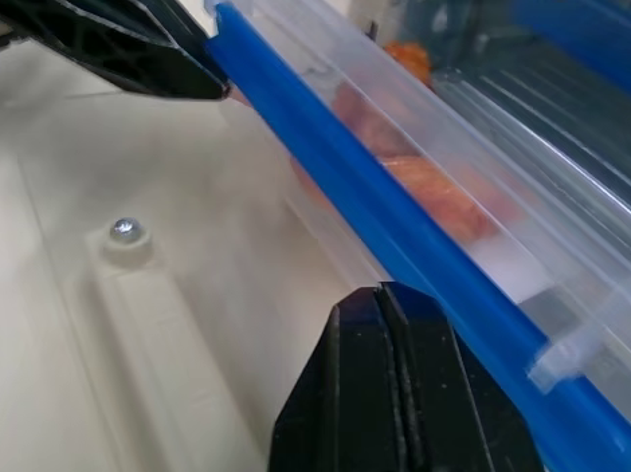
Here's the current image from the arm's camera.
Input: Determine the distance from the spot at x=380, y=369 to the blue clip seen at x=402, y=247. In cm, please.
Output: Approximately 5.5 cm.
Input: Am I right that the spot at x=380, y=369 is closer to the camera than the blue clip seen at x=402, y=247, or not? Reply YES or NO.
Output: YES
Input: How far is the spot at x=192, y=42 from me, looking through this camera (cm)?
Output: Around 15.1 cm.
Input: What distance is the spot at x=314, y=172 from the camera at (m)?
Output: About 0.134 m from the camera.
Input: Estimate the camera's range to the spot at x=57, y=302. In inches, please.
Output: I'd say 7.0 in.
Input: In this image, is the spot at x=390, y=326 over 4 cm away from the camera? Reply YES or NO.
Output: YES
